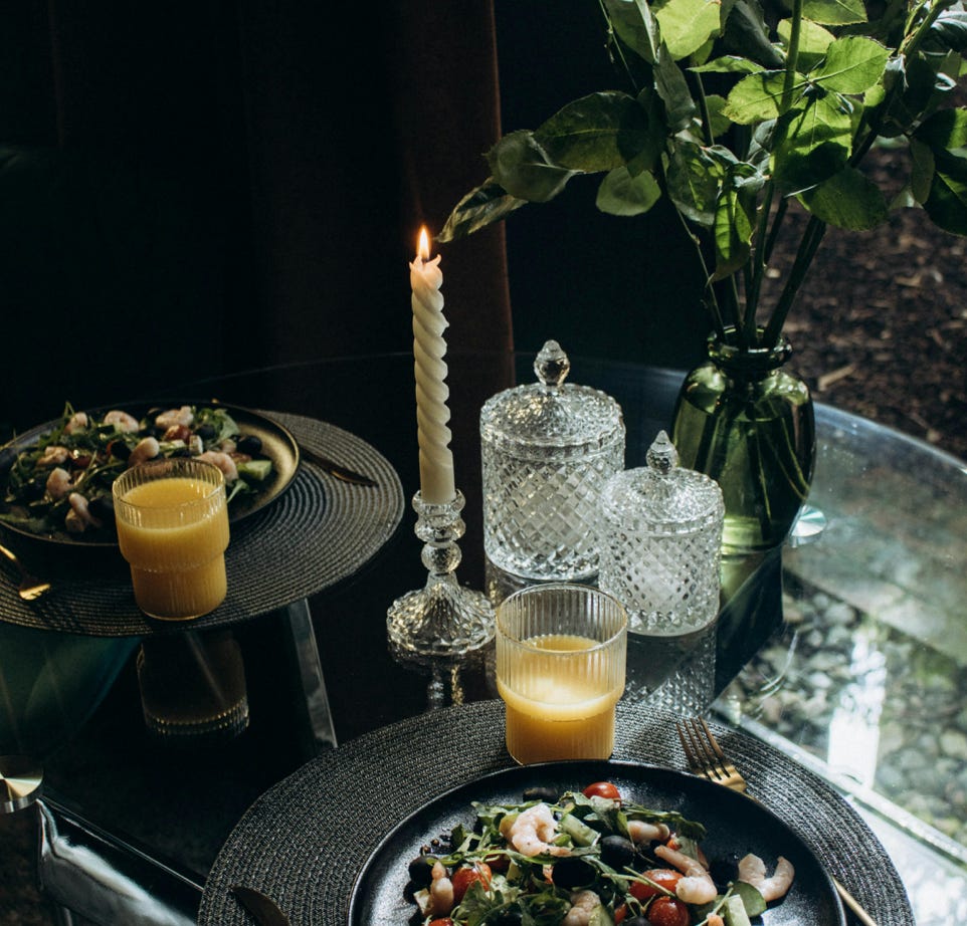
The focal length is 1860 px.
Is the breadth of the glass of orange juice located at (561, 671) smaller than 0.05 m? Reply YES or NO. NO.
0.03 m wide hole, the crystal candle holder located at (442, 592) pass or not
Reply YES or NO. NO.
Give an estimate of the overall length of the cut crystal jar with lid located at (547, 471). 0.16 m.
Estimate the physical length of the white twisted taper candle located at (430, 377) from the picture. 0.17 m.
Depth reading at the crystal candle holder located at (442, 592)? 1.27 m.
Quick one: is the white twisted taper candle located at (430, 377) under 0.04 m wide? Reply YES or NO. YES.
Find the bigger object: the crystal candle holder located at (442, 592) or the green glass vase located at (748, 439). The green glass vase.
